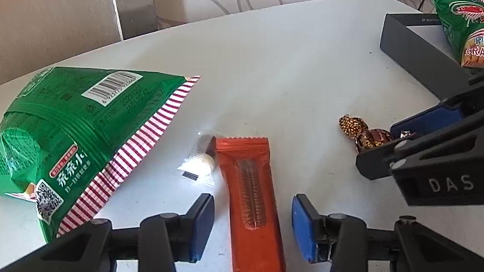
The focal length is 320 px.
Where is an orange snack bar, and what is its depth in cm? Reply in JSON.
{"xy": [258, 258], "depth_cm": 13.9}
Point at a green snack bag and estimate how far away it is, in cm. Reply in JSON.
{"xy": [77, 129], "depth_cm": 12.5}
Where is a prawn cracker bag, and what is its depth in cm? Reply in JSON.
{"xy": [478, 36], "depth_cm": 25.4}
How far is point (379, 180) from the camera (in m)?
0.189
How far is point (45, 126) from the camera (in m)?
0.120
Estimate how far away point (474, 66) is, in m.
0.258
